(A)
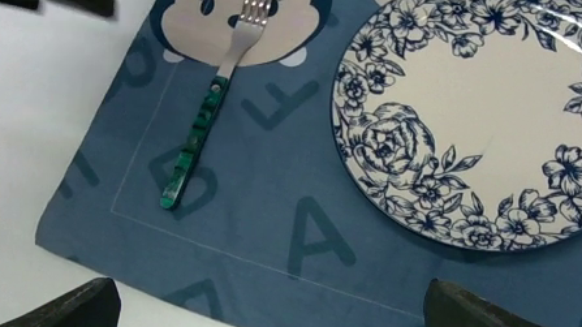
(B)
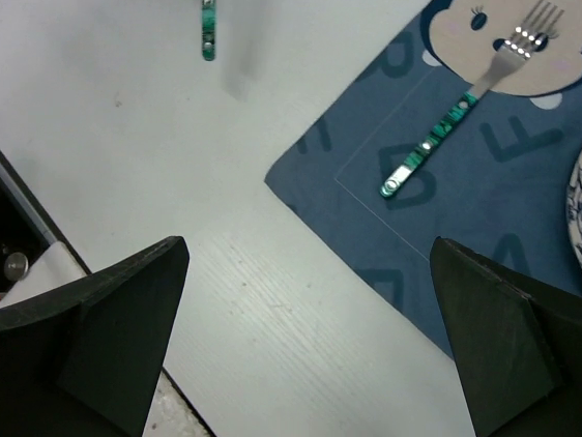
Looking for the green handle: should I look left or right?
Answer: right
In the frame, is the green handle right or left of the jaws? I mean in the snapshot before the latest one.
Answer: left
